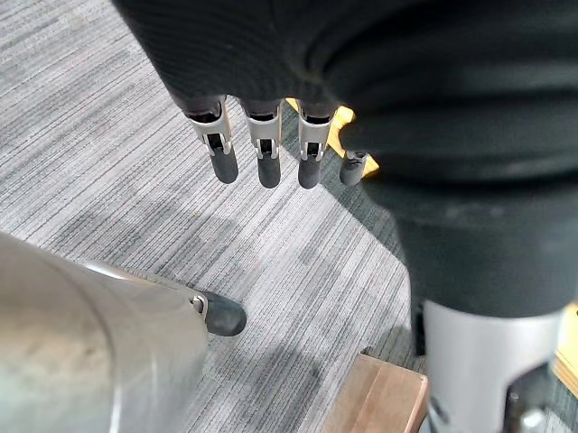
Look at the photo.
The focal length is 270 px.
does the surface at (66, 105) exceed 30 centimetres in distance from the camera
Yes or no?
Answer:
Yes
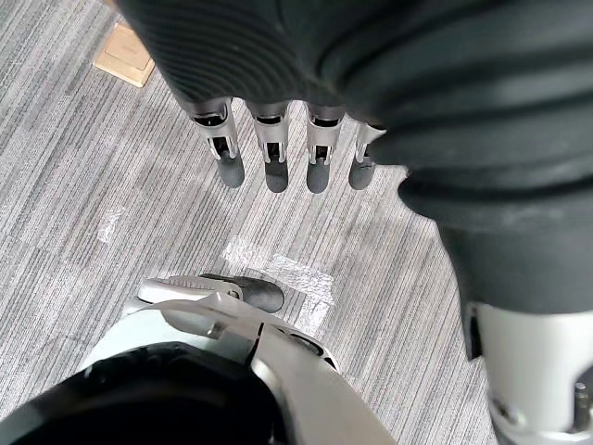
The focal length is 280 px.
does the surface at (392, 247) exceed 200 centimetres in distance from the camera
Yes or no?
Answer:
No
